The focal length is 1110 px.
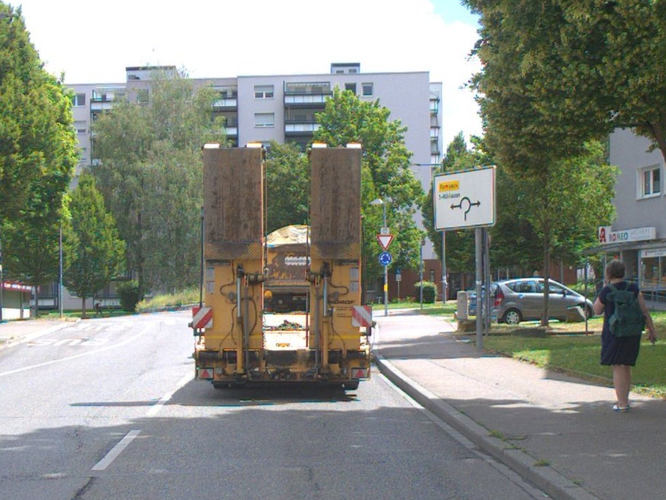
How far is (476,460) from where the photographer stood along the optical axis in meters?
10.3

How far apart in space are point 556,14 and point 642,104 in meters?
15.4

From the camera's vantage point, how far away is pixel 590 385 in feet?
53.1

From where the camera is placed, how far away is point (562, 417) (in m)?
12.5

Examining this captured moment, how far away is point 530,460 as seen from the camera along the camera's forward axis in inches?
378

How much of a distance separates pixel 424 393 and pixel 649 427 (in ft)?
16.0

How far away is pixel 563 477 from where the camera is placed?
28.5 feet

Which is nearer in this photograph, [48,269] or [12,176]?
[12,176]

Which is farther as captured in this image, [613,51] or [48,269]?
[48,269]

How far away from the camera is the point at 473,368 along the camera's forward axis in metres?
19.9

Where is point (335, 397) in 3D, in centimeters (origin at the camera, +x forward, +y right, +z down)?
(1613, 3, 204)

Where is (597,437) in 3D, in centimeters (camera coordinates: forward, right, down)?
(1082, 257, 174)

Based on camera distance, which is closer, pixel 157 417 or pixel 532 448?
pixel 532 448

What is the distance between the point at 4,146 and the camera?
44.3 metres

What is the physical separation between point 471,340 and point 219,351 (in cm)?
1399

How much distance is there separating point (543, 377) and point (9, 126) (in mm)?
31729

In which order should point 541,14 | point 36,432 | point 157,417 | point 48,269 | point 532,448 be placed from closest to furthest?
point 532,448 < point 541,14 < point 36,432 < point 157,417 < point 48,269

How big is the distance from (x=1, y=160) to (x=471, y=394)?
3279cm

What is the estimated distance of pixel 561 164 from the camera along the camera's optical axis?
3373cm

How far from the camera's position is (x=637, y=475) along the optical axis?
873cm

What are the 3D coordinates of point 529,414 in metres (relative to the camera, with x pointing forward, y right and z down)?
(12.93, 2.28, 1.82)

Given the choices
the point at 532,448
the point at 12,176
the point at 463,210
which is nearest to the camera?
the point at 532,448

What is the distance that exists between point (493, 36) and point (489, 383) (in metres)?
7.02
